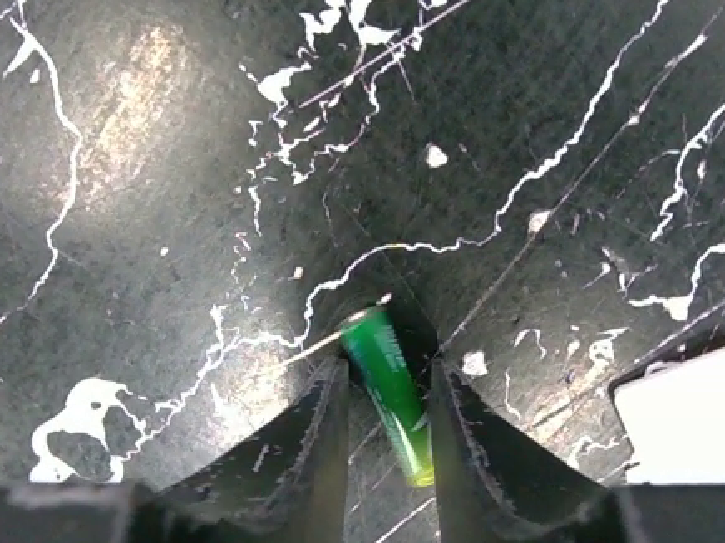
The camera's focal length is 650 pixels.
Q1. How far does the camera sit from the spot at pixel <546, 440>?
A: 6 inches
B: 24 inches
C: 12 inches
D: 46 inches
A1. A

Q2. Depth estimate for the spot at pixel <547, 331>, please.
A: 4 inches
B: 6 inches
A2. B

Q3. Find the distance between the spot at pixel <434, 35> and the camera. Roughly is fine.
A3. 5 inches.

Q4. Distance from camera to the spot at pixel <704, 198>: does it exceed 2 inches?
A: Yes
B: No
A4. A

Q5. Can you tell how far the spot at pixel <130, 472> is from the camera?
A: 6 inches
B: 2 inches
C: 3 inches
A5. A

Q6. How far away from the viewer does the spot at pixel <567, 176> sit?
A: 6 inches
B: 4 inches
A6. A

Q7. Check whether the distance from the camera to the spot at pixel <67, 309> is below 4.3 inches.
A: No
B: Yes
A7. A

